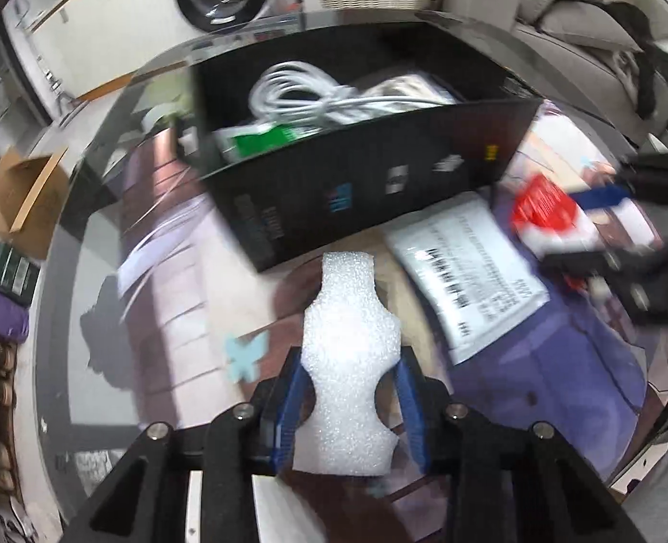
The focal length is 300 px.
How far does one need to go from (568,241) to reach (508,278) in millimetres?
43

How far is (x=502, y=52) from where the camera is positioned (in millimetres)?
322

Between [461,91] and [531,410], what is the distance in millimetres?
204

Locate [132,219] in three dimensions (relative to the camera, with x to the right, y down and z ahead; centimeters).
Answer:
(-14.4, -3.8, 17.4)

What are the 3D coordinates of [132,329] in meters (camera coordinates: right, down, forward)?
(-0.119, 0.033, 0.141)

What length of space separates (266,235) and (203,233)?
61 millimetres

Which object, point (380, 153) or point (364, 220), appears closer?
point (380, 153)

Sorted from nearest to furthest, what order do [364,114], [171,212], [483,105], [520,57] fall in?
1. [483,105]
2. [364,114]
3. [171,212]
4. [520,57]

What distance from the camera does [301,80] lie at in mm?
155

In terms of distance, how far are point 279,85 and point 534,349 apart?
0.700 ft

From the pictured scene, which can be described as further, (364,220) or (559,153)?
(559,153)

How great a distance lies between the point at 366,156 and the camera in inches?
4.31

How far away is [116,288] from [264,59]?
0.171 meters

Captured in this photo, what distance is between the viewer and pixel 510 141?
13.5 centimetres

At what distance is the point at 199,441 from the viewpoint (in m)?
0.068

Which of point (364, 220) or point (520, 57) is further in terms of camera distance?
point (520, 57)

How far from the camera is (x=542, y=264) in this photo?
139 millimetres

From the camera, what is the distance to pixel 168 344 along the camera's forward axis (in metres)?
0.137

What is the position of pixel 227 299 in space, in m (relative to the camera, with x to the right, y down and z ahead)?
(-0.055, 0.014, 0.146)

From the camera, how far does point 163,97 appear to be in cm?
37.2

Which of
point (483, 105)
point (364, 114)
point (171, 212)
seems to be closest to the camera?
point (483, 105)

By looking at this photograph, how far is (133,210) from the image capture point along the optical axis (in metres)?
0.177

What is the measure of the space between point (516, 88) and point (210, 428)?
0.210 metres
